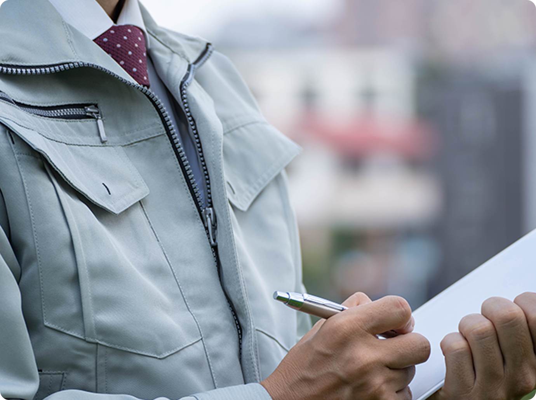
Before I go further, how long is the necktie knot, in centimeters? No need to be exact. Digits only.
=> 5
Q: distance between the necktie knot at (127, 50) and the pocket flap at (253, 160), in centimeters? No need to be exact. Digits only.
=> 14
